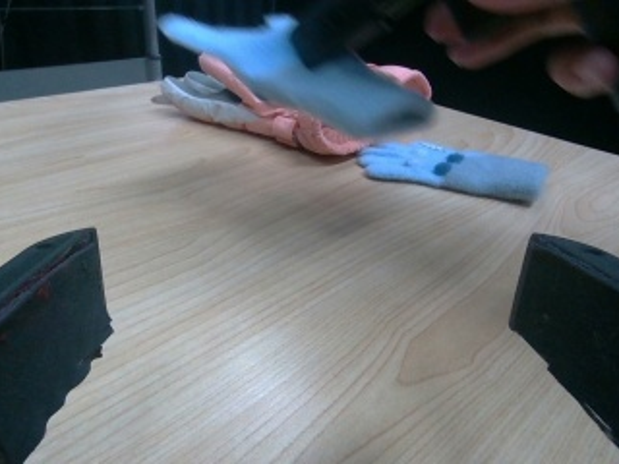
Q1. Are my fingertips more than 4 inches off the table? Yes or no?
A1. No.

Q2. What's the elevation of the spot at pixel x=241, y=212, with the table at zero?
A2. 0 inches.

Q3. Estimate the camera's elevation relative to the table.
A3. 5 inches.

